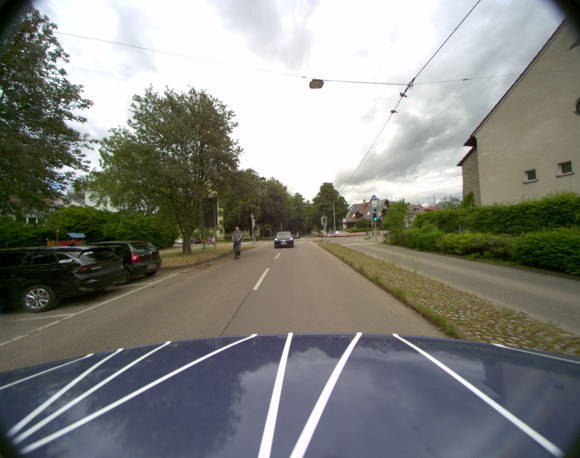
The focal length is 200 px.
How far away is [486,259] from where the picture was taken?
8284mm

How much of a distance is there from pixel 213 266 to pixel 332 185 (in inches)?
2456

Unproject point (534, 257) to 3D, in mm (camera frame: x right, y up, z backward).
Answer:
(7630, -812, -6396)

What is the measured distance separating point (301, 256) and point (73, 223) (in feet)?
89.8

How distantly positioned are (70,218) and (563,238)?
3649 centimetres

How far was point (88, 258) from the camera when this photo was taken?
5155mm

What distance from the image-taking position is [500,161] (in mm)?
16785

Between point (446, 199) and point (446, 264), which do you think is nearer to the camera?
point (446, 264)

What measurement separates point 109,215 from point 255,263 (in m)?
24.5

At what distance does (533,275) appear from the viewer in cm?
654

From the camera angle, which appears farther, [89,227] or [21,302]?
[89,227]

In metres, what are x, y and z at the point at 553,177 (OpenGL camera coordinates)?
(18.14, 3.73, -14.10)

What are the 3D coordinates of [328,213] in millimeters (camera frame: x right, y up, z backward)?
(12112, 5867, -65500)

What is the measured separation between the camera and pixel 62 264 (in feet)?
15.4

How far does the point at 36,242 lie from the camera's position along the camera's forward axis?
21.6 meters

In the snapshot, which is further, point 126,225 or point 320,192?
point 320,192

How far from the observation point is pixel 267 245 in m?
23.8

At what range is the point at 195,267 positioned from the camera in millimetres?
9822

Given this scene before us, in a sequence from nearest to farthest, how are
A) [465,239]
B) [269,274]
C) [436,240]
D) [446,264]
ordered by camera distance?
1. [269,274]
2. [446,264]
3. [465,239]
4. [436,240]

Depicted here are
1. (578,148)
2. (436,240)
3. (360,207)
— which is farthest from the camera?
(360,207)

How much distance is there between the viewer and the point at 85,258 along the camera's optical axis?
16.6 ft

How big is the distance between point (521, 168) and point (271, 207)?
39.6m

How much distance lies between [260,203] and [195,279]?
3912cm
